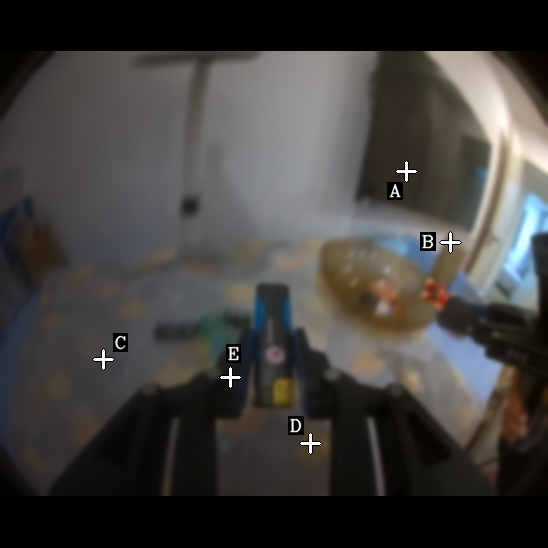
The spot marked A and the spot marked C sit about 70.6 centimeters from each other.
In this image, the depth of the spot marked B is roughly 33.7 centimeters.
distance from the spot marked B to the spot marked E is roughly 50.3 centimeters
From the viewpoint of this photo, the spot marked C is 20.0 centimeters away.
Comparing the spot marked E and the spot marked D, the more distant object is the spot marked D.
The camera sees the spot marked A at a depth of 39.7 centimeters.
